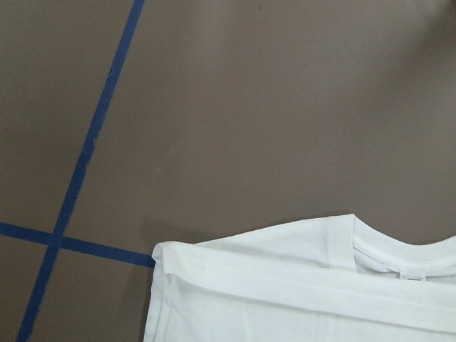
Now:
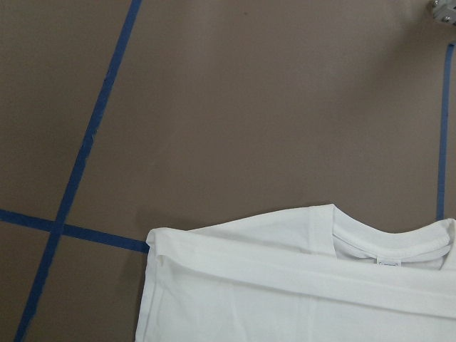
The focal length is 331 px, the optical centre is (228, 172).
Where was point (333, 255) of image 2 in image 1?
[354, 269]
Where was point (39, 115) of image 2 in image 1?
[36, 117]
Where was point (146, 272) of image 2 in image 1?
[152, 289]
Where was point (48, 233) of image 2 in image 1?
[46, 246]
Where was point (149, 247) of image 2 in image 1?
[155, 262]
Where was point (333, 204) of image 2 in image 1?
[353, 214]
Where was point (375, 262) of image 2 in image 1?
[398, 277]
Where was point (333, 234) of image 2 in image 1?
[354, 247]
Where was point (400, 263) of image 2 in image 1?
[425, 278]
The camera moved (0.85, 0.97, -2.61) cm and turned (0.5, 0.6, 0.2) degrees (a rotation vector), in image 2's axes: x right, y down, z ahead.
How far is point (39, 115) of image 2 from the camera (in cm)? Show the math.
Match in image 1: (36, 117)
Lens distortion: small
With the camera's turn undone = (36, 117) rotated by (-0.5, -0.6, -0.2) degrees = (31, 120)
Shift in x = 31 − 39 = -8 px, too small to triangulate
Depth ≈ 31.8 cm
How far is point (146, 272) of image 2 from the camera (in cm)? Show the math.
Match in image 1: (152, 289)
Lens distortion: small
With the camera's turn undone = (152, 289) rotated by (-0.5, -0.6, -0.2) degrees = (149, 293)
Shift in y = 293 − 272 = 21 px
Pixels from centre = 293 − 172 = 121 px
Depth = (focal length × move down − pixels from centre × move ahead) / shift = (331 × 0.97 − 121 × (-2.61)) / 21 = (321.07 − (-315.81)) / 21 = 636.88 / 21 = 30.3 cm
